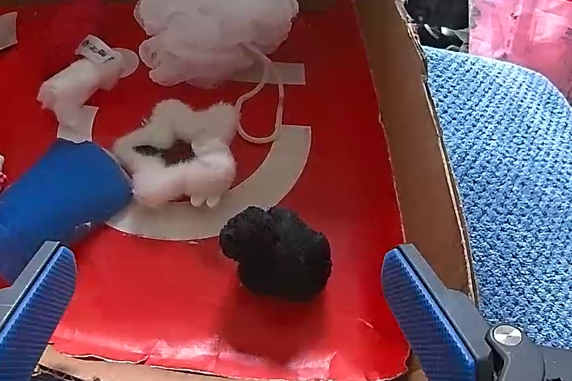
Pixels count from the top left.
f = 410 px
> Considering only width, is the black fuzzy pom-pom too wide to pass between fingers opened to 10 cm?
no
> With the black fuzzy pom-pom as the reference, is the rolled blue cloth at (x=52, y=206) to its left or right in the image?
left
